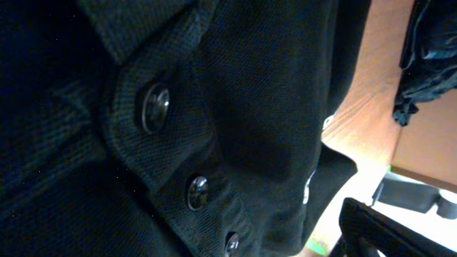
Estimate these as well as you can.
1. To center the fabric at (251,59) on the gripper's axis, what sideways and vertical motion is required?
right 0.8 cm; up 5.9 cm
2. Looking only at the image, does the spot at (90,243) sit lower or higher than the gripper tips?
lower
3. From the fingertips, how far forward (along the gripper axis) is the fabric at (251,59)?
0.9 cm
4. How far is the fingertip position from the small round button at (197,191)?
2.4 cm
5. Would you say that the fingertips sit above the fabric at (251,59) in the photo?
no
